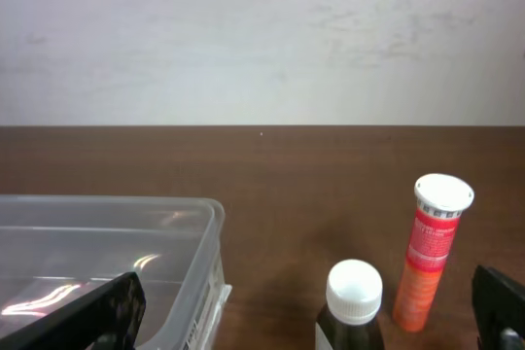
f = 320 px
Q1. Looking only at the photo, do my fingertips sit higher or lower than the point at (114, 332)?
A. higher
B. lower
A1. A. higher

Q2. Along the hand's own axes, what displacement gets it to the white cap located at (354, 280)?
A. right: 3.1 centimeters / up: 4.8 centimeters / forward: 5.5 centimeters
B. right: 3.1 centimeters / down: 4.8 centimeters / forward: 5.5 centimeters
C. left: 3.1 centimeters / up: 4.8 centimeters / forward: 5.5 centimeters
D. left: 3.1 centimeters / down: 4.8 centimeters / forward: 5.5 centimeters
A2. B. right: 3.1 centimeters / down: 4.8 centimeters / forward: 5.5 centimeters

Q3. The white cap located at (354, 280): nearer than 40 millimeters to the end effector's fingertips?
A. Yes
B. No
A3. B. No

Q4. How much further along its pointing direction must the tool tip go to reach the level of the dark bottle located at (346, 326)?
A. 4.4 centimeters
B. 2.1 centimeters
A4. A. 4.4 centimeters

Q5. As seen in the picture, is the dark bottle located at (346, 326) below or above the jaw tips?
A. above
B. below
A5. B. below

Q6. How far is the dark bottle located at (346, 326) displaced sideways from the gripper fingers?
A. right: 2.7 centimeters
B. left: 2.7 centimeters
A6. A. right: 2.7 centimeters

